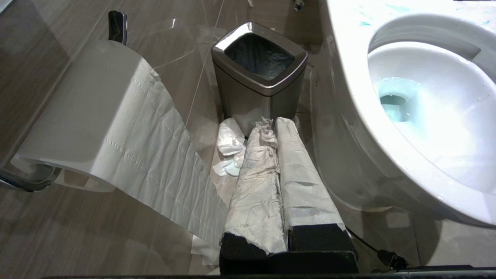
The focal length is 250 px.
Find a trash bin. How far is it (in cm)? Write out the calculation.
Position in the image: (259, 59)
Edge pixels: (252, 22), (272, 118)
Size in pixels = √((272 - 252)² + (118 - 22)²) = 98 px
Actual size ≈ 28.8 cm
Depth = focal length × actual size / size in pixels = 250 × 28.8 / 98 = 73.5 cm
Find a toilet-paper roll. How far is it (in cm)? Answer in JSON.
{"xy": [109, 134], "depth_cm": 17.8}
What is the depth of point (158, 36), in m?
0.410
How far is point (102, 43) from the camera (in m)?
0.197
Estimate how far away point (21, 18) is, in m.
0.200
